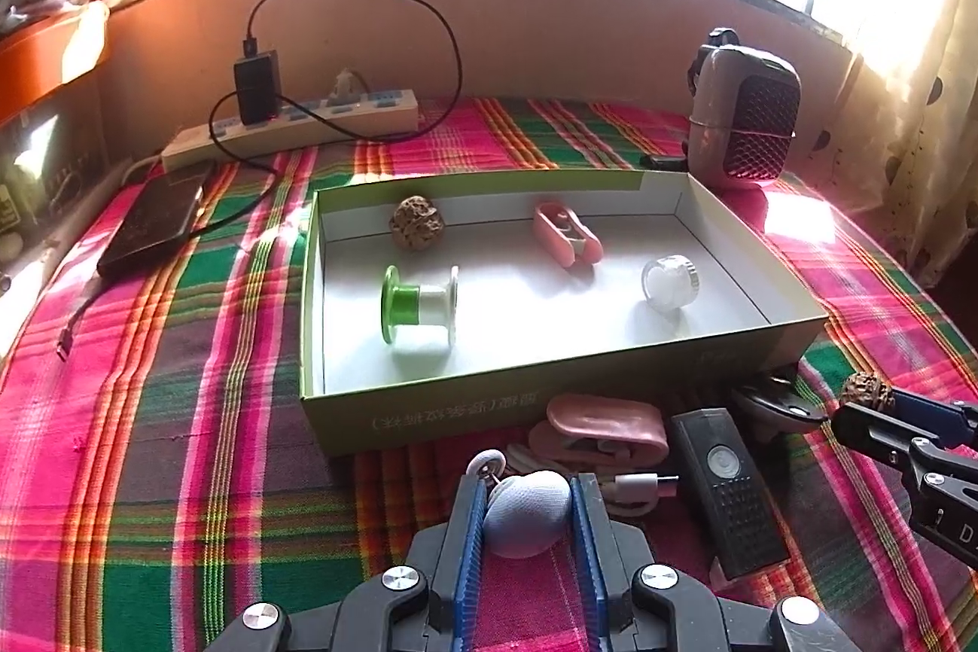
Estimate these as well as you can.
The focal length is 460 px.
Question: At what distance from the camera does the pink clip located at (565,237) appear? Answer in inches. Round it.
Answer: about 9in

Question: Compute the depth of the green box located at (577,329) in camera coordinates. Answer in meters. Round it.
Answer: about 0.22m

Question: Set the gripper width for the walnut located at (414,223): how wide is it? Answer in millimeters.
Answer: about 28mm

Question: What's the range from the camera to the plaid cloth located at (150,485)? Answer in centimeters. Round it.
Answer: about 14cm

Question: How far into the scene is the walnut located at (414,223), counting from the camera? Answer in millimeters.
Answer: about 226mm

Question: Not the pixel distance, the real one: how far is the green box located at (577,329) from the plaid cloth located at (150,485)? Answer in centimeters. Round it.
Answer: about 21cm

